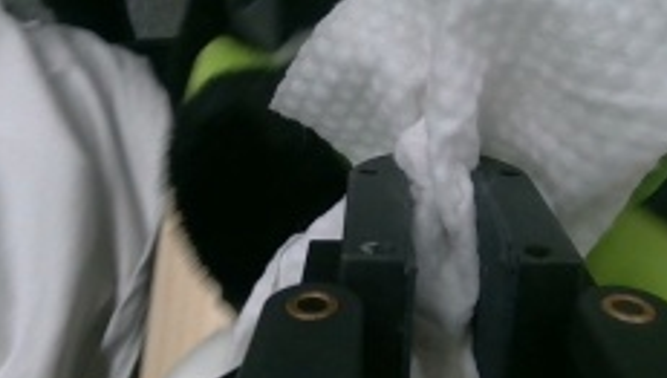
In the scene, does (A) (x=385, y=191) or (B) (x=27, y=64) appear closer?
(A) (x=385, y=191)

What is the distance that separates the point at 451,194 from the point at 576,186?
20 millimetres

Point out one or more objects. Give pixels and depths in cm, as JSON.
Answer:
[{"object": "twisted white paper wipe", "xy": [578, 56], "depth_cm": 8.3}, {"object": "panda", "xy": [252, 171], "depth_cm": 14.6}]

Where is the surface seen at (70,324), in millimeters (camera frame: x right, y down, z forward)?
(-122, 63, 303)

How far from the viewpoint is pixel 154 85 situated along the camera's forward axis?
1.282 feet

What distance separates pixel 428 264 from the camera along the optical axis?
0.09 meters

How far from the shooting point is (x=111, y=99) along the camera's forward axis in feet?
1.22

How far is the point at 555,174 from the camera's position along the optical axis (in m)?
0.10

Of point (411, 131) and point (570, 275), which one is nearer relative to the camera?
point (570, 275)

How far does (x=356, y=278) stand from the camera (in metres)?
0.07

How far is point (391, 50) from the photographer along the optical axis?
0.311 ft

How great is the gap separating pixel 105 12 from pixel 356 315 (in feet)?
1.71

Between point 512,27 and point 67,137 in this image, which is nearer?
point 512,27

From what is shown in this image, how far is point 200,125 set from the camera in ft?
0.47

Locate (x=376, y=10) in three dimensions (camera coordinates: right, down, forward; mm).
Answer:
(7, -28, 96)

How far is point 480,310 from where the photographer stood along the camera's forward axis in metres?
0.09

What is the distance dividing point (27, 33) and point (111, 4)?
0.17 meters

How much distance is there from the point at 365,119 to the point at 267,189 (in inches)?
1.86
